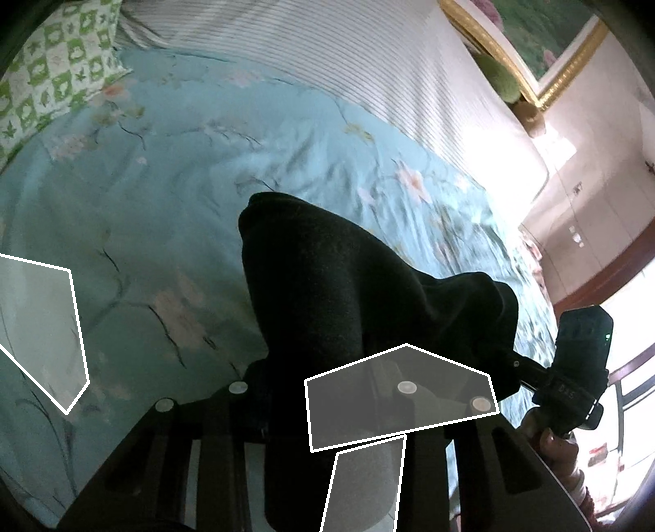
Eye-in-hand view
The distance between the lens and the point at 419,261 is 370 millimetres.
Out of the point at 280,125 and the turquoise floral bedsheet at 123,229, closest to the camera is the turquoise floral bedsheet at 123,229.
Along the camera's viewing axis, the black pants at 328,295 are 112 millimetres out.
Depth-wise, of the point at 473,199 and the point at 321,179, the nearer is the point at 321,179.
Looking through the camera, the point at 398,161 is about 490 millimetres away.
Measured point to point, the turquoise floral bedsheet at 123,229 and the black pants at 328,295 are 206 millimetres apart.
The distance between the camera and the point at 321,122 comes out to 399 millimetres.
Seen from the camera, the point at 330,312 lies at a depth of 108 millimetres.
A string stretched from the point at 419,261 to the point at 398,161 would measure 256 millimetres.
